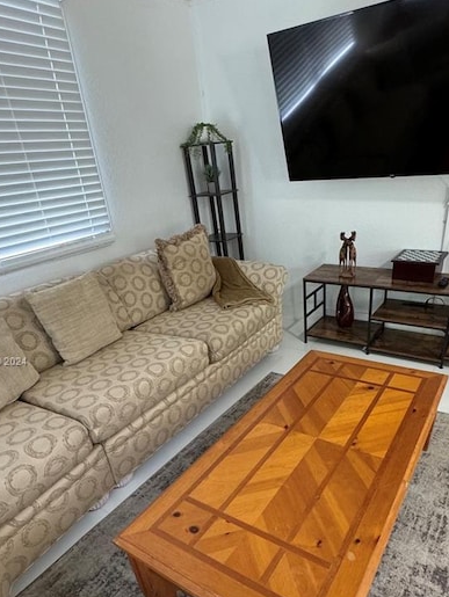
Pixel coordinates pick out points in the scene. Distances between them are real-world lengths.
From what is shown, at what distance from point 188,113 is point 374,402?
2760mm

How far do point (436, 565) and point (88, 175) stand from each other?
2.77 meters

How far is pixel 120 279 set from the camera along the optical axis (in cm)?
266

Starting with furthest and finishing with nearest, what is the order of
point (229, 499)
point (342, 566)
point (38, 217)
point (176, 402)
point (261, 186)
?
point (261, 186) → point (38, 217) → point (176, 402) → point (229, 499) → point (342, 566)

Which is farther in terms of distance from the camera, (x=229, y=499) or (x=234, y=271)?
(x=234, y=271)

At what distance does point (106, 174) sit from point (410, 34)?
191cm

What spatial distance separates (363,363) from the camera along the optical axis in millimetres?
1945

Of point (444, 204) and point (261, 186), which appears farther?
point (261, 186)

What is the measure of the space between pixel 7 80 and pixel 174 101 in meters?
1.26

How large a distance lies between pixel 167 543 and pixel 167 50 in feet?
10.8

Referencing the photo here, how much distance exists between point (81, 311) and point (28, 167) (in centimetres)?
87

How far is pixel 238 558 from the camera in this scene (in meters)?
1.04

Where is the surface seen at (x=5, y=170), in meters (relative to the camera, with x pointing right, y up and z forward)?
(-1.15, 0.64, 2.43)

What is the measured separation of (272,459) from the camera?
1.38m

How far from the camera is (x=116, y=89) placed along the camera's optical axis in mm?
3005

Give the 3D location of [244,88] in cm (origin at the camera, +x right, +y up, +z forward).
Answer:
(16, 152, 341)

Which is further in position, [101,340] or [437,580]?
[101,340]

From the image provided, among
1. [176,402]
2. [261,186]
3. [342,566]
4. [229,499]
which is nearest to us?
[342,566]

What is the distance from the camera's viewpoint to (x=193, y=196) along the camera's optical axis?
11.5 ft

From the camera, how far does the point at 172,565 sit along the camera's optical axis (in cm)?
105

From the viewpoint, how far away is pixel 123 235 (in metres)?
3.07

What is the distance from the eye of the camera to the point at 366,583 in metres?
0.92

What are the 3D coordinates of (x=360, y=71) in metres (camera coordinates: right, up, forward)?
(0.77, 1.25, 2.57)
